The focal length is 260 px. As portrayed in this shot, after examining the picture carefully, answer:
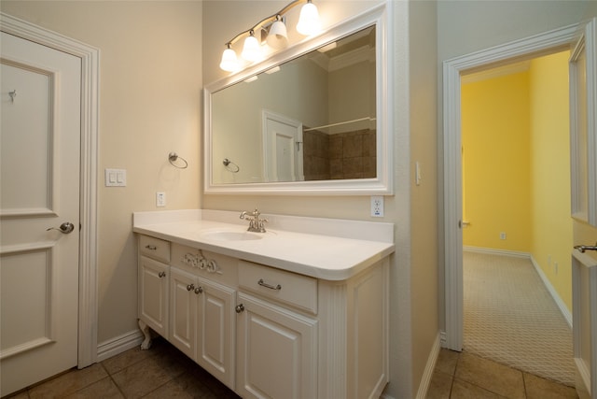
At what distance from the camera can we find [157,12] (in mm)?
1902

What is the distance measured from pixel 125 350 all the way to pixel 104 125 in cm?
151

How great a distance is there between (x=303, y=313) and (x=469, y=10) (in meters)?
2.13

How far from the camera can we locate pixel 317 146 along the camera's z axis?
1556mm

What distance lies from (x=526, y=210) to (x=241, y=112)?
15.1 feet

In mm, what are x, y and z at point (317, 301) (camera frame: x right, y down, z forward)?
(66, 348, 881)

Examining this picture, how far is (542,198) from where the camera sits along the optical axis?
3.27 m

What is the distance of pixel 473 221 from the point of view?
14.8 ft

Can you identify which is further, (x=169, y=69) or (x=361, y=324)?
(x=169, y=69)

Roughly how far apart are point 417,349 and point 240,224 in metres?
1.34

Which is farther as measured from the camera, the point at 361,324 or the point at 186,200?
the point at 186,200

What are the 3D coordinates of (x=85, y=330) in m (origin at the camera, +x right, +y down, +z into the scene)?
(-1.32, 0.81, 1.59)

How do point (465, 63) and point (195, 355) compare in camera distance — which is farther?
point (465, 63)

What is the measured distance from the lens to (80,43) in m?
1.57

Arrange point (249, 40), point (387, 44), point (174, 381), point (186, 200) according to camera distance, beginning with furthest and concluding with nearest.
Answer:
point (186, 200) > point (249, 40) > point (174, 381) > point (387, 44)

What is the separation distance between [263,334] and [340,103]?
1.23m

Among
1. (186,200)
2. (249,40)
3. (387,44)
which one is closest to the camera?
(387,44)

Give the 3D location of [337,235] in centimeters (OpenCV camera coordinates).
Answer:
(21, 20, 140)

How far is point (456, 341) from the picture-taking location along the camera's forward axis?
1.77m

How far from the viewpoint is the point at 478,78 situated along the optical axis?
4.29 meters

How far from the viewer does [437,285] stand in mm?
1779

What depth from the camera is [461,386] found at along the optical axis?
145 cm

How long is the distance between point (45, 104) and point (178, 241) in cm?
109
